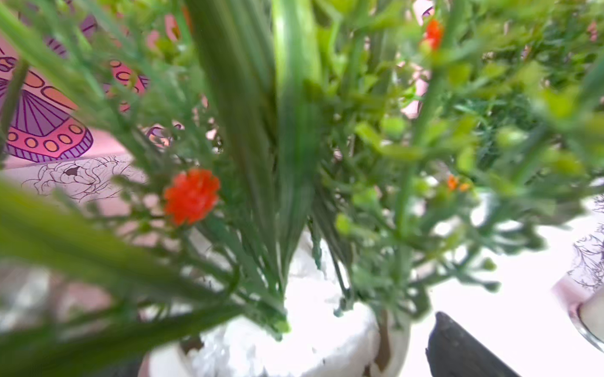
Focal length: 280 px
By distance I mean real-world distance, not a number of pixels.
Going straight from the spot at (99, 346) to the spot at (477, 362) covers 9.1 cm.
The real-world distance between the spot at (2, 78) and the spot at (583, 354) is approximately 52.3 cm.
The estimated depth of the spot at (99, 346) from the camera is 6.2 cm.
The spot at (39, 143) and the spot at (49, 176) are 6.1 cm apart.
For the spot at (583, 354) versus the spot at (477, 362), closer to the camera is the spot at (477, 362).
